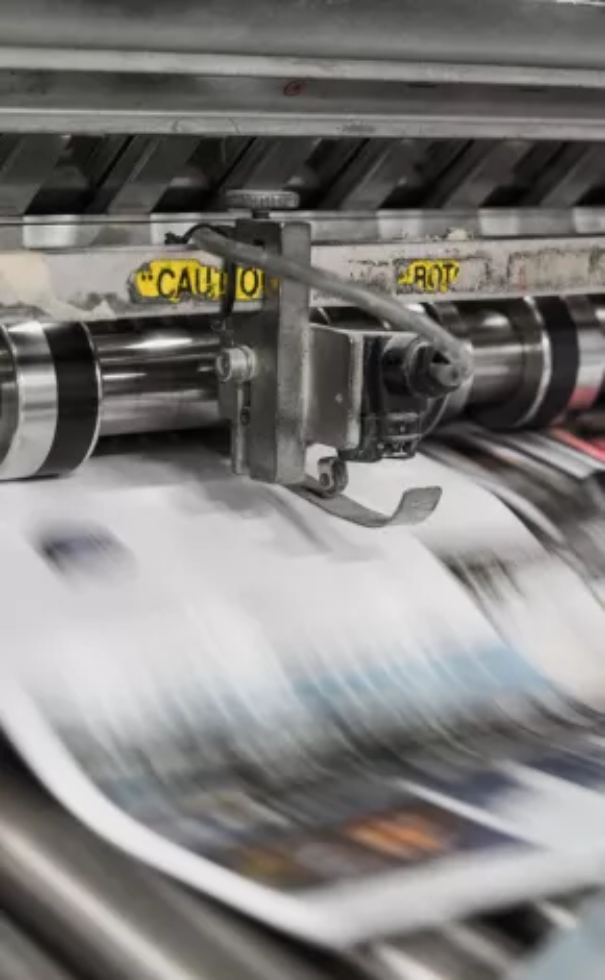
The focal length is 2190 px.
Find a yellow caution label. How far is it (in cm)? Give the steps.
Position in the image: (192, 282)
Edges: (130, 280), (263, 284)
Size in the image = √((263 - 130)² + (284 - 280)²) = 133 px
Real size ≈ 6.9 cm
Distance = focal length × real size / size in the image = 2190 × 6.9 / 133 = 113.6 cm
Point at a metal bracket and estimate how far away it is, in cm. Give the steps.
Position in the image: (368, 516)
Edges: (291, 488), (432, 509)
Size in the image = √((432 - 291)² + (509 - 488)²) = 143 px
Real size ≈ 7.3 cm
Distance = focal length × real size / size in the image = 2190 × 7.3 / 143 = 111.8 cm
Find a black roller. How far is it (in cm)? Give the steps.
Position in the image: (74, 397)
Edges: (69, 472), (74, 324)
Size in the image = √((74 - 69)² + (472 - 324)²) = 148 px
Real size ≈ 7.7 cm
Distance = focal length × real size / size in the image = 2190 × 7.7 / 148 = 113.9 cm
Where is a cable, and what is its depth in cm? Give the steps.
Position in the image: (343, 292)
Edges: (195, 226), (472, 359)
Size in the image = √((472 - 195)² + (359 - 226)²) = 307 px
Real size ≈ 14.3 cm
Distance = focal length × real size / size in the image = 2190 × 14.3 / 307 = 102.0 cm
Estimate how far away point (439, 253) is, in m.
1.219
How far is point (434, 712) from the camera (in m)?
1.060
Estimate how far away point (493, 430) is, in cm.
135.6
